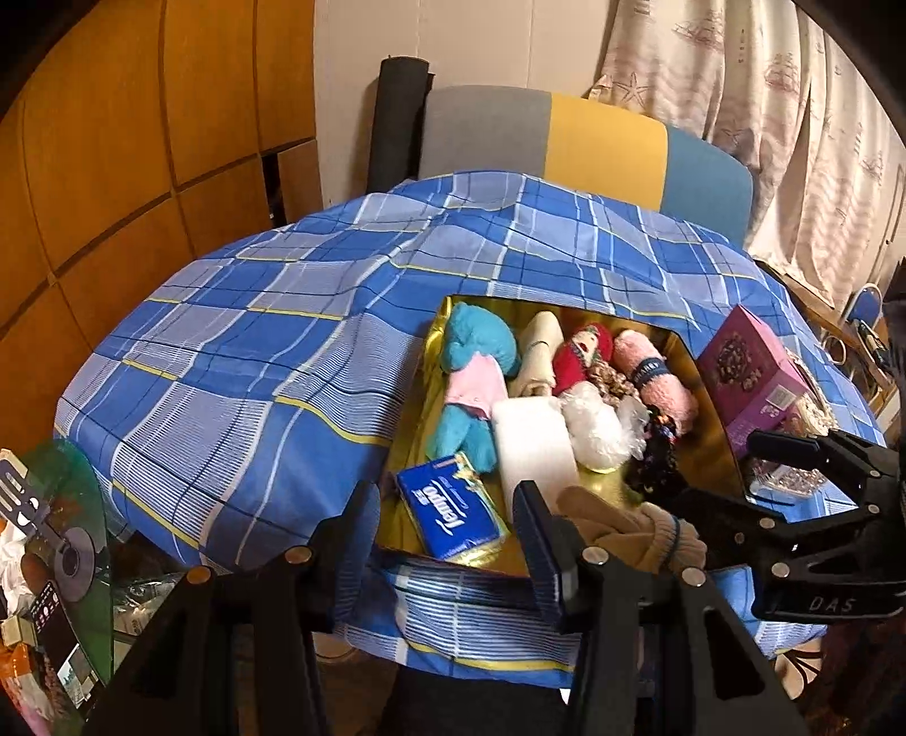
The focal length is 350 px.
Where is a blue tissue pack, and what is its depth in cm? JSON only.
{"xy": [460, 527], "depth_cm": 21.0}
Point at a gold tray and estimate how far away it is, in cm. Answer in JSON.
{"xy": [706, 458], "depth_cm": 25.1}
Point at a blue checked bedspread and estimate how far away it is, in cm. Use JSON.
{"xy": [227, 418], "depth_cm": 30.1}
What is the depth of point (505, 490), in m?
0.238
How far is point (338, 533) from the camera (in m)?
0.087
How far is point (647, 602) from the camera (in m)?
0.060
